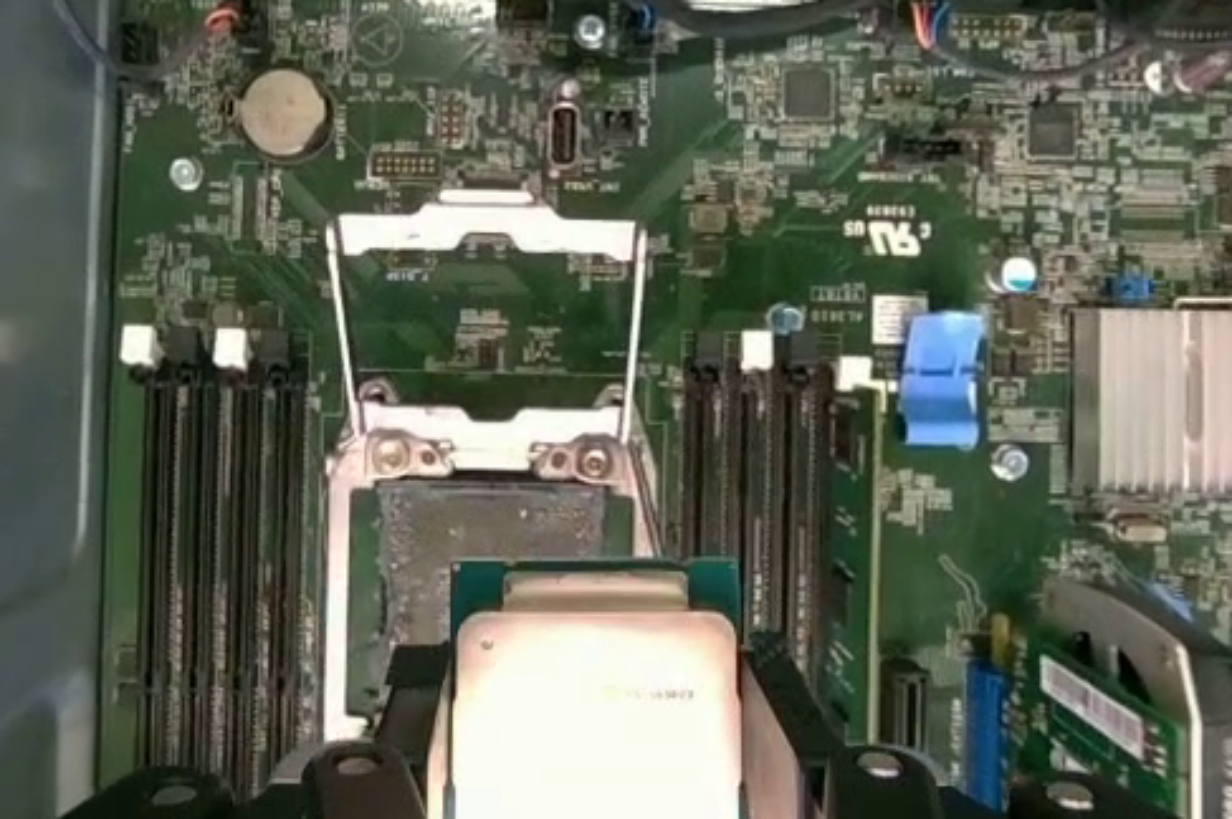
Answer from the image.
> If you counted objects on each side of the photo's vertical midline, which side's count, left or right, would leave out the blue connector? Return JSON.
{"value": "left"}
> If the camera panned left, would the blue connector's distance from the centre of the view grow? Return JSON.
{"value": "yes"}
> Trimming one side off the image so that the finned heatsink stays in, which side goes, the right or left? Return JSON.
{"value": "left"}
